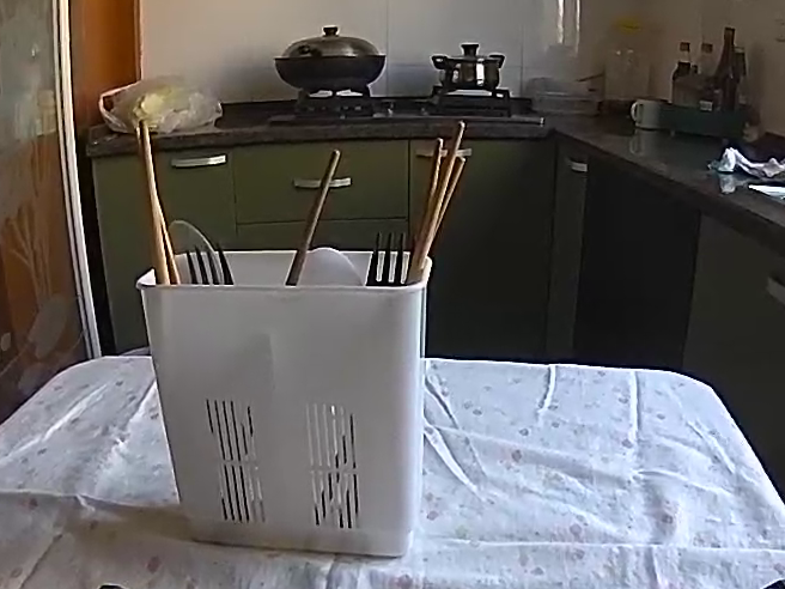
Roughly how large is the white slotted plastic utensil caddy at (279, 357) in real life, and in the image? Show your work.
Real size ≈ 16.3 cm
Opposite edges: (273, 546), (283, 252)
Apparent size = √((283 − 273)² + (546 − 252)²) = 294 px
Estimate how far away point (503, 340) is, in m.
2.162
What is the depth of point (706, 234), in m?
1.089
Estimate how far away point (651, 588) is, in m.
0.375
